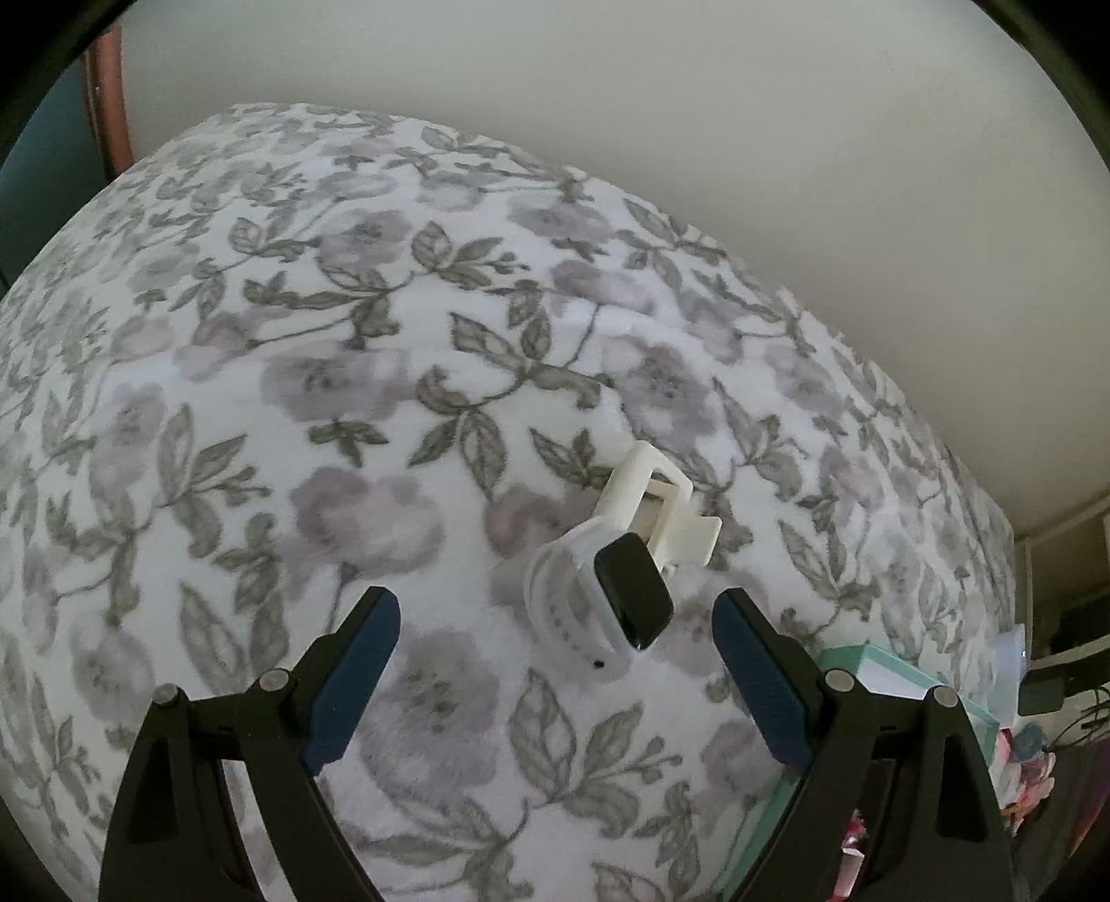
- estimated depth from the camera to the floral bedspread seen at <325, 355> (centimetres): 18.8
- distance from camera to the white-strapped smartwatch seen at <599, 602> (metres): 0.128
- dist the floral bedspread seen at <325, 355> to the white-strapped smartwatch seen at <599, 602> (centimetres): 17.4
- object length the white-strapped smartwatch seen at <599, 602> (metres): 0.091
